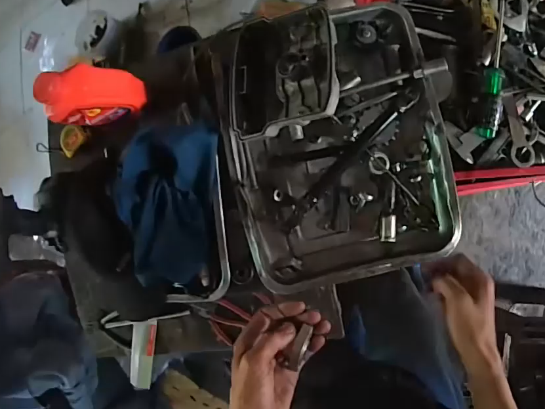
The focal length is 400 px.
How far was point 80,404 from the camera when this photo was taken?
89.2 centimetres

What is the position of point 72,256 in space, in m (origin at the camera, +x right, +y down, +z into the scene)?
(-0.383, 0.081, 0.689)

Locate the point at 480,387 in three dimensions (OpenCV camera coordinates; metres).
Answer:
(0.204, 0.185, 0.337)

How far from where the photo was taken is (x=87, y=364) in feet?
3.14

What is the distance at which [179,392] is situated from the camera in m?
1.07

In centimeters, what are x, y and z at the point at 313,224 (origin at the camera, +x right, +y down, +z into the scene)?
(6.0, 2.9, 58.6)

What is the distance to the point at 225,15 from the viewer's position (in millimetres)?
1164

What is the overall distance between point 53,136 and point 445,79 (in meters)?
0.72

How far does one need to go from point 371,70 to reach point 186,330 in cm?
50.8

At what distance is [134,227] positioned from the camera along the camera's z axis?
1.838 ft

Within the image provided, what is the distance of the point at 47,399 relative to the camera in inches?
31.73

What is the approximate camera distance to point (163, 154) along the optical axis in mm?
557

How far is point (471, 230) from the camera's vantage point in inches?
46.36

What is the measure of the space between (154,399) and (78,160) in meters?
0.71

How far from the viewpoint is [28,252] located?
135.1 cm
